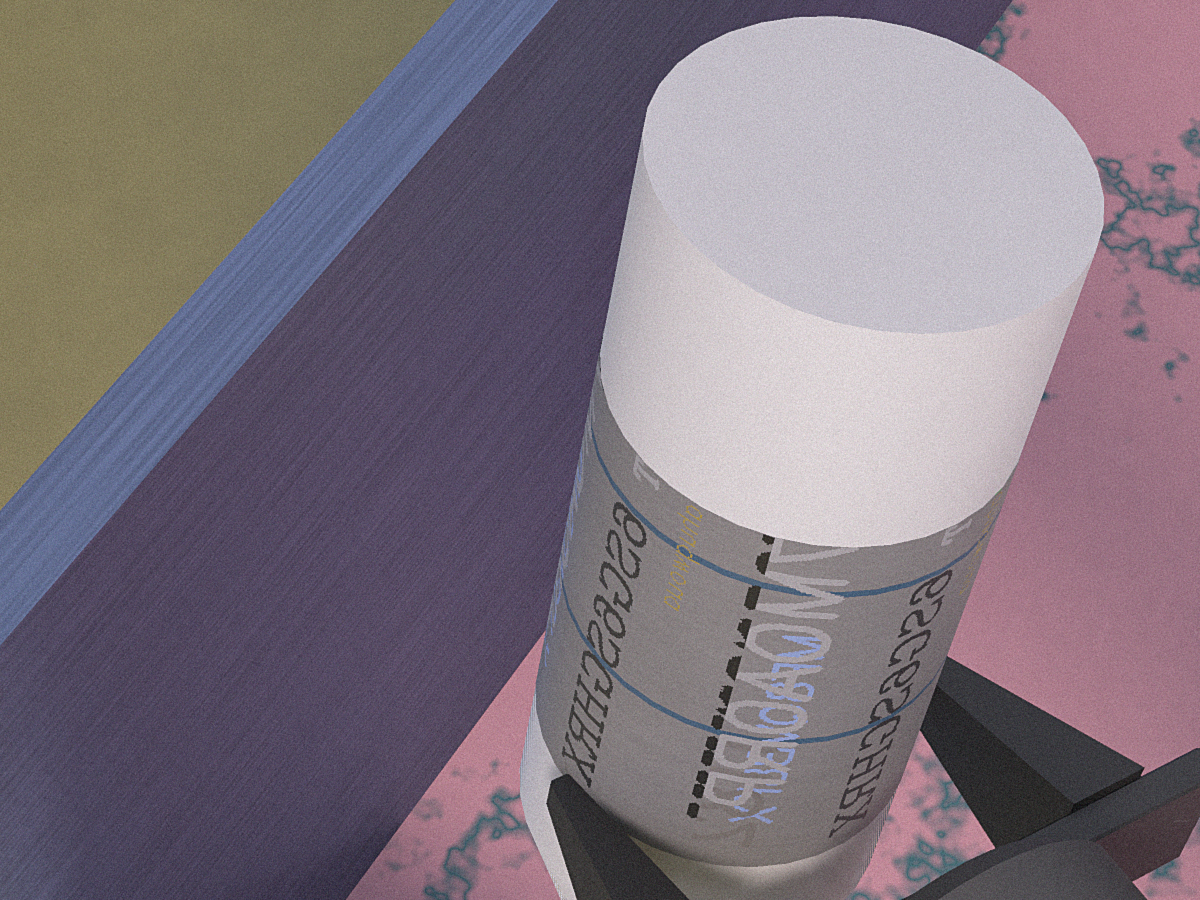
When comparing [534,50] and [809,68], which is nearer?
[809,68]

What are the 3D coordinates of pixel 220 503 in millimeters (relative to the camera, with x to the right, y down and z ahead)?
(-83, 12, 596)

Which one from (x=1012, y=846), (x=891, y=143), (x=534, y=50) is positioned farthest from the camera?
(x=534, y=50)

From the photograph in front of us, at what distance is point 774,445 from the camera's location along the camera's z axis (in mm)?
347

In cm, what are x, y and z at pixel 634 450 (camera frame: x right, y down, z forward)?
(0.5, 0.0, 36.5)

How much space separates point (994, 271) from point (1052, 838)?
110mm

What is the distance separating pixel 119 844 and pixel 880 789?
27.0 cm

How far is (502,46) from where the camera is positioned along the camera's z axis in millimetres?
622

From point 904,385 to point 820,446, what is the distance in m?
0.015

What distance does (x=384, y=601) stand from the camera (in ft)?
2.334

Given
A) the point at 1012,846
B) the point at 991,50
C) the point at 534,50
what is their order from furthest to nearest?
the point at 991,50 > the point at 534,50 > the point at 1012,846

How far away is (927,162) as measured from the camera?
351 millimetres

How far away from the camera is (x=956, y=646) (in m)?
0.842

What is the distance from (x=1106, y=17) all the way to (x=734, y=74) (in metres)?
0.657

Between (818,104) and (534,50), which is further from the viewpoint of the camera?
(534,50)

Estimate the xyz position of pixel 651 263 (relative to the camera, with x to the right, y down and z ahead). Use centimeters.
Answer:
(0.7, -2.4, 34.6)

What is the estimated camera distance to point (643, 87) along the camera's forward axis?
2.310ft

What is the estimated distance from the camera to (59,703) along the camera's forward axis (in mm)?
572

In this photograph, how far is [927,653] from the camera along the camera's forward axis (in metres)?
0.389

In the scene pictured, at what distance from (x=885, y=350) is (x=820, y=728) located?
0.077 meters

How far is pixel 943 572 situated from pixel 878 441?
3.6 centimetres

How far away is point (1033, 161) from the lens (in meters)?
0.354
